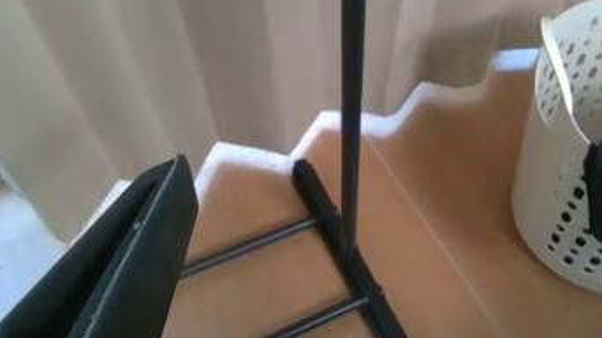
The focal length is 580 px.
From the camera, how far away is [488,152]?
3.478 ft

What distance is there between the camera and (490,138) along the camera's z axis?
3.548 feet

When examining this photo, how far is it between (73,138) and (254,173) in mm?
309

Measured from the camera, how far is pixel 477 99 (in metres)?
1.146

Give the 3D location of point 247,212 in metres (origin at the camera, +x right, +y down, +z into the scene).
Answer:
(-0.088, 0.074, 1.006)

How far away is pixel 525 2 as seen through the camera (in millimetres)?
1034

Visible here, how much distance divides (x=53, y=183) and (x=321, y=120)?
0.472 m

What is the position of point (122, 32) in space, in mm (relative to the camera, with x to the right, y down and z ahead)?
(-214, -167, 742)

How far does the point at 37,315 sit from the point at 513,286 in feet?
2.834

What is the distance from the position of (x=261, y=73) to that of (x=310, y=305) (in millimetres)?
362

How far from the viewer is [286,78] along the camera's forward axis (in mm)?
922

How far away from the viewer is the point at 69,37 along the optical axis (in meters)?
0.749

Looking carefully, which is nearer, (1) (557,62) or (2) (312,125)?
(1) (557,62)

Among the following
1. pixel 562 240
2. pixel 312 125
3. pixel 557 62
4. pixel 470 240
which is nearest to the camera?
pixel 557 62

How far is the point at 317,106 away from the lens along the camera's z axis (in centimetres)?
107.1

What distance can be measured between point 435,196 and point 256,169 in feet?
1.069

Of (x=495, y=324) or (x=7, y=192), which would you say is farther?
(x=7, y=192)

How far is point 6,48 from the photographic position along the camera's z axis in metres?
0.725

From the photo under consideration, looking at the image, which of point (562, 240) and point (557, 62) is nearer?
point (557, 62)

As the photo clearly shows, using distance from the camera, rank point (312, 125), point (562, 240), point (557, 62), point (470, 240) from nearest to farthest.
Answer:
point (557, 62), point (562, 240), point (470, 240), point (312, 125)

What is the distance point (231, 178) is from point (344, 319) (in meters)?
0.334

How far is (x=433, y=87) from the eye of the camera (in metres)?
1.166

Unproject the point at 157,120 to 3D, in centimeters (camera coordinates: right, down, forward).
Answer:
(-20.2, -6.9, 86.3)
